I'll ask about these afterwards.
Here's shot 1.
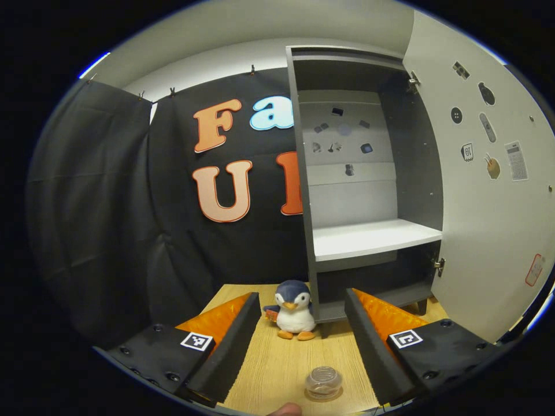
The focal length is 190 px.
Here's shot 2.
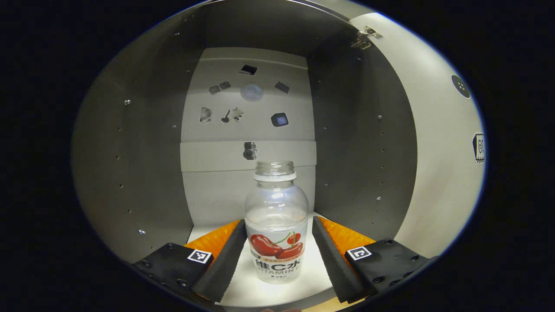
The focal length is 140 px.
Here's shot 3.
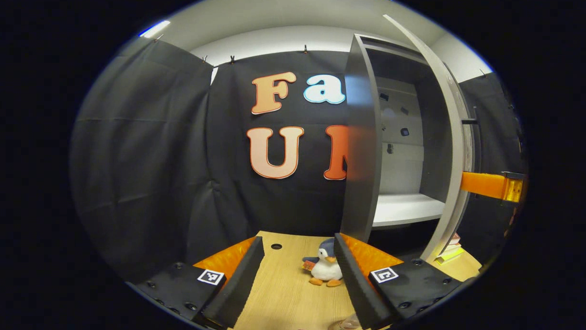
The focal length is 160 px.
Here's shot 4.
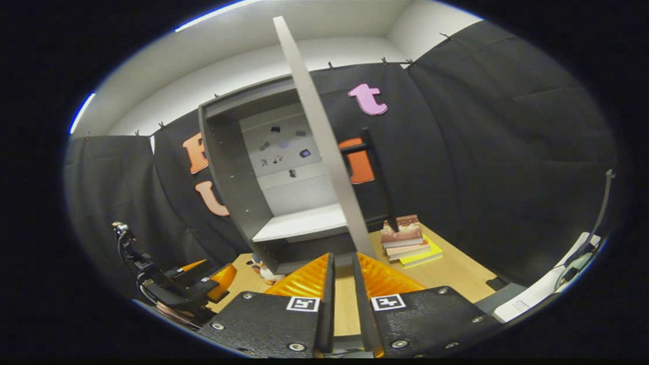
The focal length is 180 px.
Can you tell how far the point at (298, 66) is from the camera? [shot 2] Close to 0.376 m.
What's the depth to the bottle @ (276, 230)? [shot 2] It's roughly 0.104 m from the lens.
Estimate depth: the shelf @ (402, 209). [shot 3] Approximately 0.365 m.
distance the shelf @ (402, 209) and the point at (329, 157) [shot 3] ~0.482 m
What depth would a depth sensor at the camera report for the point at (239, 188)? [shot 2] That's 0.318 m.
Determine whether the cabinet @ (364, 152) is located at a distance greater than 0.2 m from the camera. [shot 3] yes
